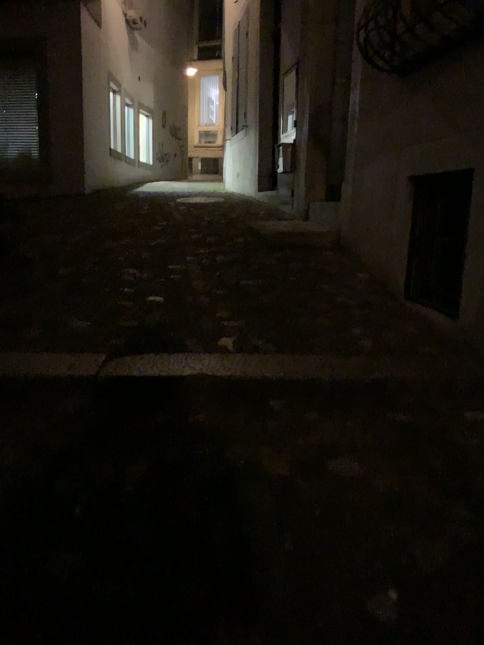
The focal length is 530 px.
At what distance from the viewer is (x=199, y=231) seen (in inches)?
191

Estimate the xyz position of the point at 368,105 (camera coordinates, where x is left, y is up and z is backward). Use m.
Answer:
(-0.89, 1.47, -3.75)

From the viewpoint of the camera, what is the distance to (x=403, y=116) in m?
3.22

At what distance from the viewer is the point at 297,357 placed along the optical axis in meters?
2.36

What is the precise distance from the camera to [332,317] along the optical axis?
2.94m

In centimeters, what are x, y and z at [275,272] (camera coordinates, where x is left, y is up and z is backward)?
(-24, 30, -372)

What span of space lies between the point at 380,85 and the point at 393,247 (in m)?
1.10

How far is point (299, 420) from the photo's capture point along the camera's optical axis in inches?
80.5

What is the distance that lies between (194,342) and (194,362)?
27 centimetres

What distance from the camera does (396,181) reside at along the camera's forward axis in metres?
3.35

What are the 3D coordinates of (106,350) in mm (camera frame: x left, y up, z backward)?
(605, -156, -2389)

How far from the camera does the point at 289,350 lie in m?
2.49

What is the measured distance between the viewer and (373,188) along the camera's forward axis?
12.2 feet

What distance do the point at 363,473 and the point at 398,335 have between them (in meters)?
1.12

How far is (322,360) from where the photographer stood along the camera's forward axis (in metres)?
2.37
